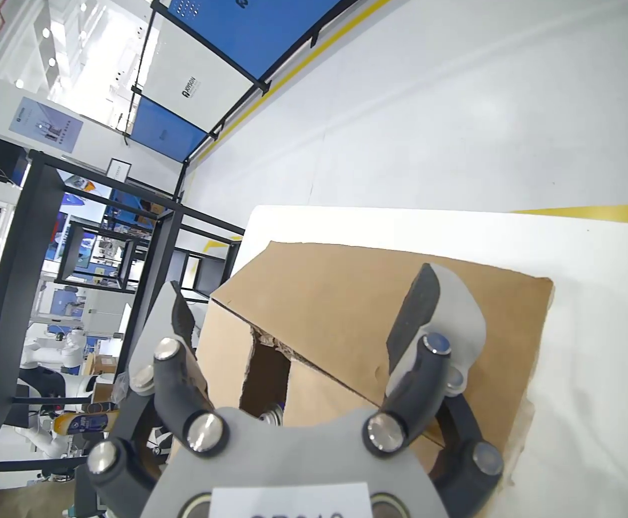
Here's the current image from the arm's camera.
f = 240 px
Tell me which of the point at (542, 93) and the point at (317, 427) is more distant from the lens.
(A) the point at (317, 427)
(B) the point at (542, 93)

B

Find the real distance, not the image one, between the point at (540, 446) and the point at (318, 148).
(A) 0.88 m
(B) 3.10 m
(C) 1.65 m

C

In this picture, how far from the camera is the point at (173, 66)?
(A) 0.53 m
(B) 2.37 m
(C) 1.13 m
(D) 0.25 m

B

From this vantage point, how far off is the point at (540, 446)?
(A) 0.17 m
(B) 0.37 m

A

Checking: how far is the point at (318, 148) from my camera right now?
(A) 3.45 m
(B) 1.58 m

B

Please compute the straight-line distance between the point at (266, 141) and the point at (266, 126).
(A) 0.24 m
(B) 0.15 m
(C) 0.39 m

A

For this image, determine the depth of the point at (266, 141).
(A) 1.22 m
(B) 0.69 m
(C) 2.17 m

C

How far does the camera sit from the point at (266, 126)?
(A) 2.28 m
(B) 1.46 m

A

